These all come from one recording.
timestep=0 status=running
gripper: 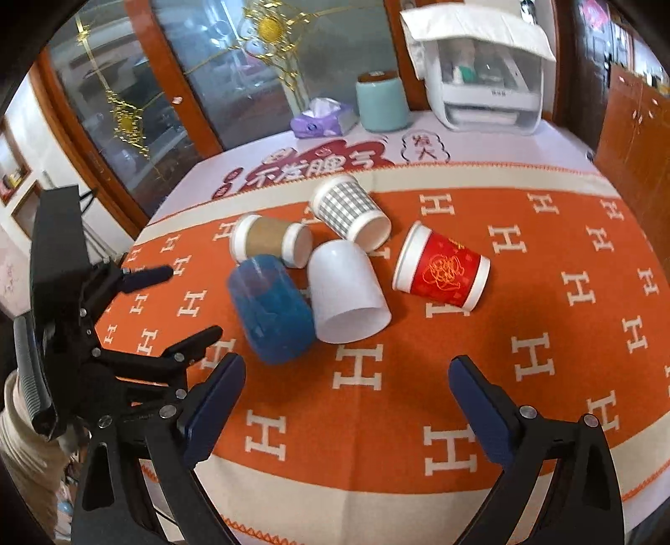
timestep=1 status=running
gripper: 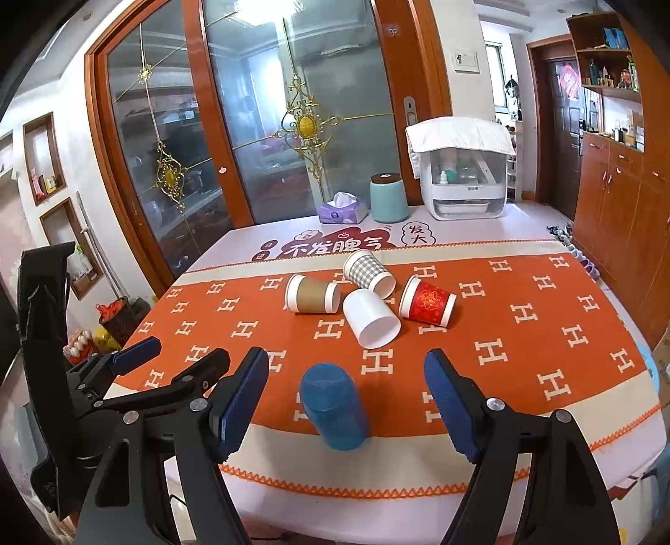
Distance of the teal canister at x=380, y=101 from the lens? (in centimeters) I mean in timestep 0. ~42.5 cm.
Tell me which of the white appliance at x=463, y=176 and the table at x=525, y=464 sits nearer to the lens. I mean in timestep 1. The table.
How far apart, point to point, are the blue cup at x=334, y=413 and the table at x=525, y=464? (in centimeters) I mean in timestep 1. ~23.8 cm.
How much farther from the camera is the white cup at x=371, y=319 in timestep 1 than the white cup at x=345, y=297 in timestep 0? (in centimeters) 14.7 cm.
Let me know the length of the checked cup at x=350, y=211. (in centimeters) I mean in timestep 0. ~10.6 cm.
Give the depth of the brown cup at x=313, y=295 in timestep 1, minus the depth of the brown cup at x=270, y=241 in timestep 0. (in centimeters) 16.3 cm.
